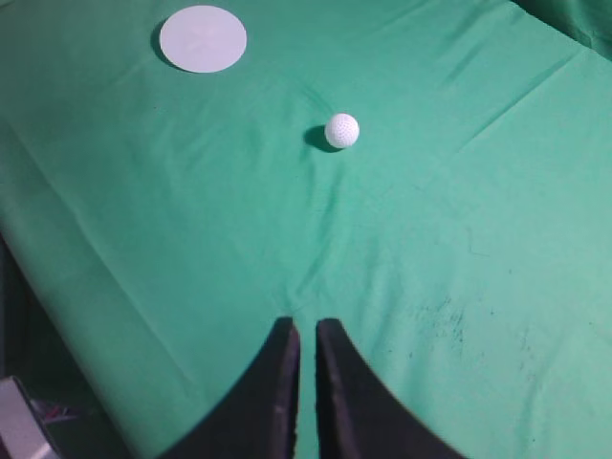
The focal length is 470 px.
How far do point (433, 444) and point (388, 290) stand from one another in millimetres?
419

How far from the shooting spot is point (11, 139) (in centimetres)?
57.4

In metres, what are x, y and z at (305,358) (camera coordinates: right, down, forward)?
(-0.002, 0.137, 0.441)

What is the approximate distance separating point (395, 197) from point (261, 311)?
201 millimetres

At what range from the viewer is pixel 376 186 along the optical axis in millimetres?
549

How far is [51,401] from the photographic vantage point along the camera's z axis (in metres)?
0.446

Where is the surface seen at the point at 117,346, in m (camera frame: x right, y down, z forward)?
(-0.179, 0.126, 0.443)

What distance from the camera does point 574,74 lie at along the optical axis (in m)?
0.650

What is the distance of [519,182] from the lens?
553mm

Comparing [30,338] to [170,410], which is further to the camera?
[30,338]

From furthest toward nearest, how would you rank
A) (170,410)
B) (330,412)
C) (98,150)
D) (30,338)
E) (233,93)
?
(233,93), (98,150), (30,338), (170,410), (330,412)

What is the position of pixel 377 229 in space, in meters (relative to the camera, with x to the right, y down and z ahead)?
(0.076, 0.018, 0.518)

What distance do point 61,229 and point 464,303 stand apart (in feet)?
1.405

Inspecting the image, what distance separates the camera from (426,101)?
2.044 feet

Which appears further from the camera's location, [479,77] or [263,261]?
[479,77]

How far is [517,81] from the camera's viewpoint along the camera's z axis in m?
0.643

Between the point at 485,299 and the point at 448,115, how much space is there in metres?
0.252

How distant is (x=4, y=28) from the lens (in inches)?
26.98

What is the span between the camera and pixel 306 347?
0.446 m

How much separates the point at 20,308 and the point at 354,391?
0.511 metres

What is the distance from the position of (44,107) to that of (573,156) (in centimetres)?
66.2

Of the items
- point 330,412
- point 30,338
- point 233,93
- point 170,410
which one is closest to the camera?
point 330,412

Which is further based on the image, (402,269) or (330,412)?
(402,269)
